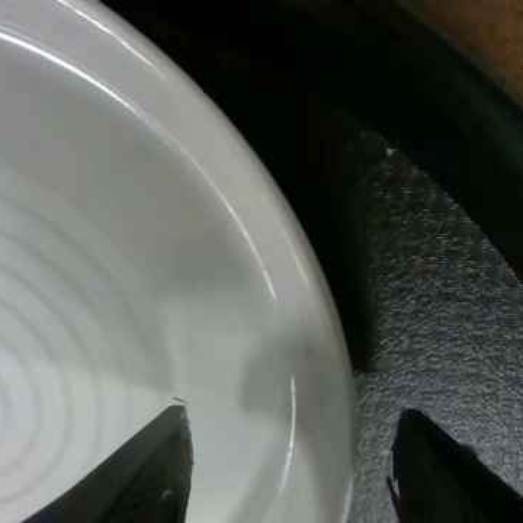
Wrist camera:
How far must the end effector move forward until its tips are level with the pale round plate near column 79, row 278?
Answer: Approximately 22 mm.
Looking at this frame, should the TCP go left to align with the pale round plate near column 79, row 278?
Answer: Yes
